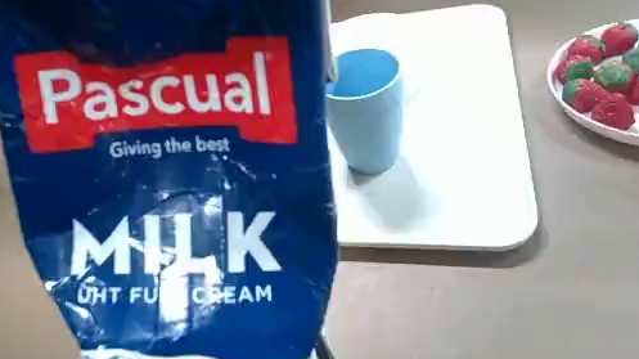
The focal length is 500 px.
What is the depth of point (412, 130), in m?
0.517
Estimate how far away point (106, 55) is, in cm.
9.3
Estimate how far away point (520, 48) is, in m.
0.565
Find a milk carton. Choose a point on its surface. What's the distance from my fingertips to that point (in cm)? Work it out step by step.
Where the fingertips would meet: at (220, 340), depth ≈ 15.6 cm
Milk carton: at (174, 152), depth ≈ 10.0 cm
Forward = object depth − fingertip depth = 10.0 − 15.6 = -5.6 cm
Right of the fingertips ≈ -0.6 cm
Down from the fingertips ≈ -5.7 cm
Distance = √(forward² + right² + down²) = √((-5.6)² + (-0.6)² + (-5.7)²) = 8.0 cm
